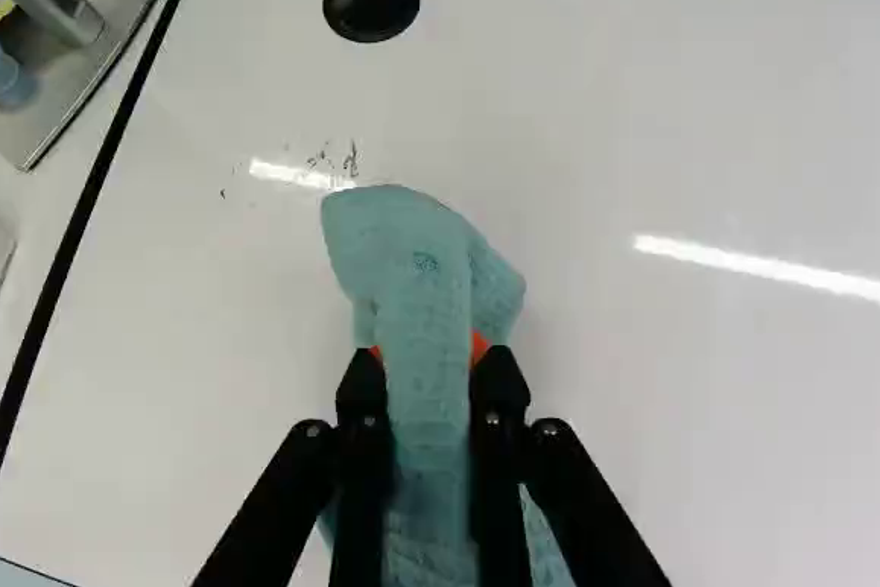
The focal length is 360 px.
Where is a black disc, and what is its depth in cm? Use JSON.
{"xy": [370, 5], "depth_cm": 32.8}
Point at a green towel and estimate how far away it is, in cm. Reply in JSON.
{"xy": [423, 277], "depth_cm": 12.0}
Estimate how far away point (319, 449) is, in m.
0.118
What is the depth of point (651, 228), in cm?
27.3
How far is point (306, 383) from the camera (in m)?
0.261
